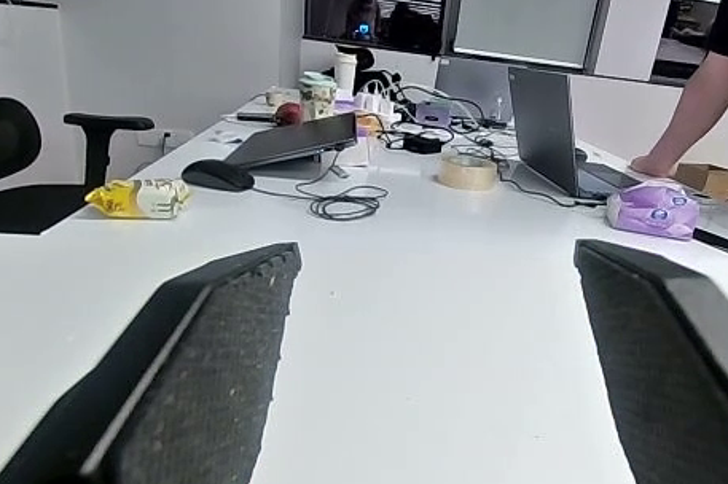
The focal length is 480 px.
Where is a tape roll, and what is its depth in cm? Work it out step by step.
Position in the image: (464, 172)
Edge pixels: (440, 172), (497, 172)
Span in pixels = 497 - 440 = 57 px
Actual span ≈ 10.8 cm
Depth = focal length × actual span / span in pixels = 480 × 10.8 / 57 = 90.9 cm
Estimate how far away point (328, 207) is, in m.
0.704
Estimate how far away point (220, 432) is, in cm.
6.9
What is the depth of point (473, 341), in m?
0.423
